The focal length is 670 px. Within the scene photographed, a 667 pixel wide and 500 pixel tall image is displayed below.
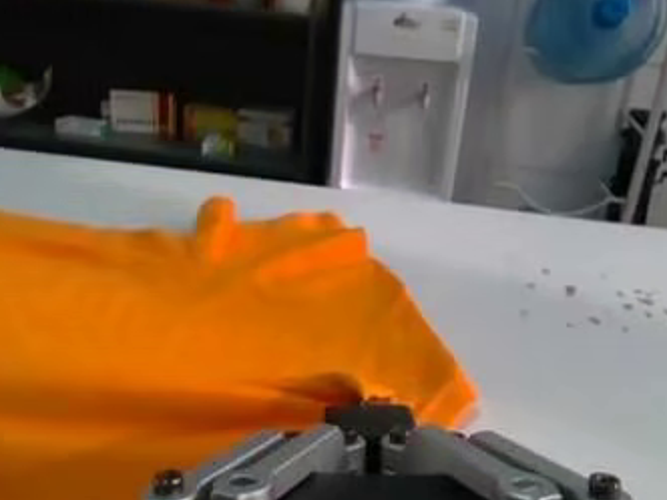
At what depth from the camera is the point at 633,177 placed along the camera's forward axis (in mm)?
1583

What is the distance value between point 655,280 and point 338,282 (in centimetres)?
26.0

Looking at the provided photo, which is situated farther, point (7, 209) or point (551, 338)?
point (7, 209)

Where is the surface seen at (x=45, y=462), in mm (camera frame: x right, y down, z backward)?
(-132, 97, -300)

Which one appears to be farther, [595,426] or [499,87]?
[499,87]

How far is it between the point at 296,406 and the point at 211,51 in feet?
5.457

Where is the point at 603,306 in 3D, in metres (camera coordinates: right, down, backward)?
(0.198, 0.041, -0.486)

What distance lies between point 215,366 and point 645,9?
127.4 centimetres

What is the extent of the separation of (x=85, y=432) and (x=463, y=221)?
388 millimetres

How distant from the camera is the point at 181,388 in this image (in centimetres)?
35.9

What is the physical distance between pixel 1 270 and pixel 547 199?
1.676 meters

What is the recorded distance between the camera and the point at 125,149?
175.6 centimetres

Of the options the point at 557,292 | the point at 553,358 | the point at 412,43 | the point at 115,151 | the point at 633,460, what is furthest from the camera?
the point at 115,151

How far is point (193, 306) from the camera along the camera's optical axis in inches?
17.46

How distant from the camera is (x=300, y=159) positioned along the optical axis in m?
1.785

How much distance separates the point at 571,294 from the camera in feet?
1.643

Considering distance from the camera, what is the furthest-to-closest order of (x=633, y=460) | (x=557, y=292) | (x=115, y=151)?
(x=115, y=151) > (x=557, y=292) > (x=633, y=460)

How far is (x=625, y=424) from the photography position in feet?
1.202

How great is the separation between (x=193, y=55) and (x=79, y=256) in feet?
4.893

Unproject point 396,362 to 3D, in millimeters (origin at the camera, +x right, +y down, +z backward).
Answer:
(38, 68, -404)

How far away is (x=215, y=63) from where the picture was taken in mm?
1864

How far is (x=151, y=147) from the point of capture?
5.824 ft

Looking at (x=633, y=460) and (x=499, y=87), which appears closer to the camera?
(x=633, y=460)
